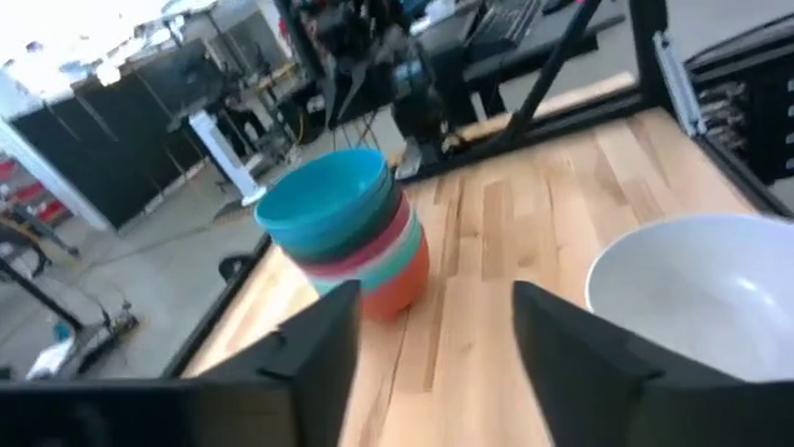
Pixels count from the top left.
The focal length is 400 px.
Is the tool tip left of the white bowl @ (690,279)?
yes
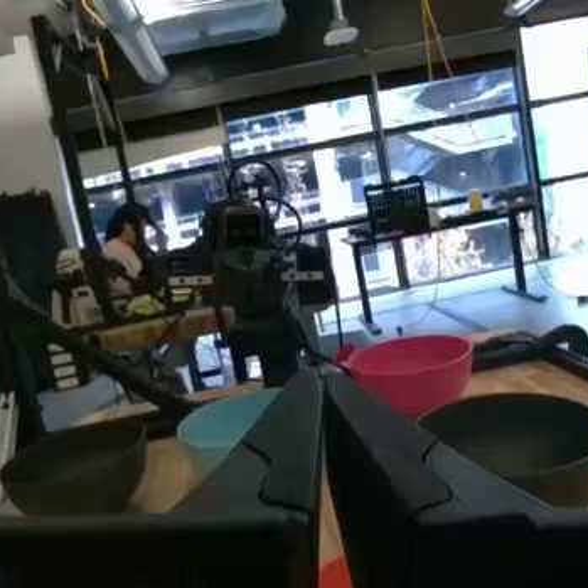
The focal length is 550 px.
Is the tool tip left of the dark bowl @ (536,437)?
yes
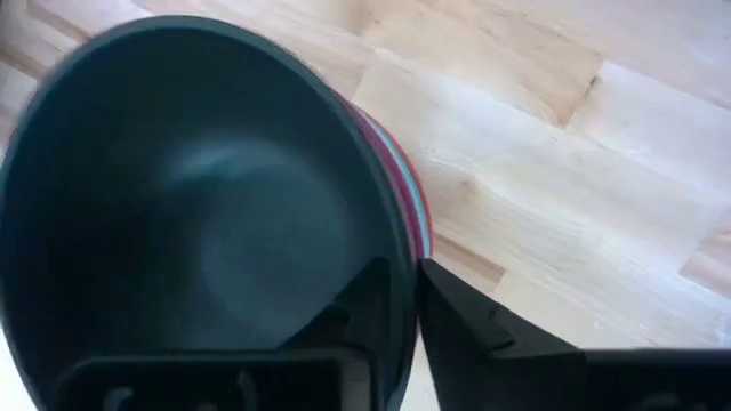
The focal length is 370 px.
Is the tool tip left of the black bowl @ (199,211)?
no
